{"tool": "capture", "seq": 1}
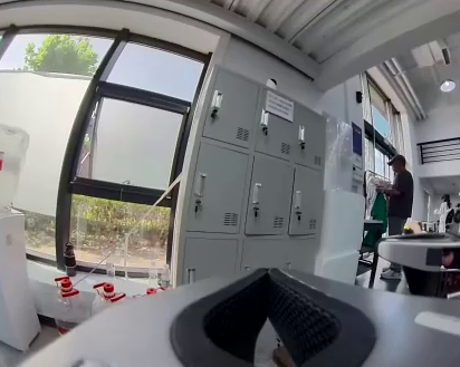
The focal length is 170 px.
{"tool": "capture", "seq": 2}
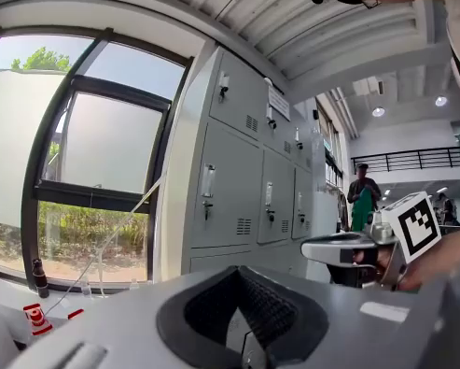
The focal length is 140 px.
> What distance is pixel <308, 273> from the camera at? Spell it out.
Three feet.
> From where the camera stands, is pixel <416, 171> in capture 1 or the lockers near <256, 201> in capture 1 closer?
The lockers near <256, 201> in capture 1.
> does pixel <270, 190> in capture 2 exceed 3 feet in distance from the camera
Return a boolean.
False
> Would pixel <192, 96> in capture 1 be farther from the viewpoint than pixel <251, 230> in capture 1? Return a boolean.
True
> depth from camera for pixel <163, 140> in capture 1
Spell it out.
Five feet.
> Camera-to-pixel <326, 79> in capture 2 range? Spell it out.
Four feet.
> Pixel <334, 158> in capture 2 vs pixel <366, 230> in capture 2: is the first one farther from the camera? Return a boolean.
True
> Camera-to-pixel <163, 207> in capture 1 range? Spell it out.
Five feet.
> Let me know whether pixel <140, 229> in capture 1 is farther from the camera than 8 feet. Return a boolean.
False
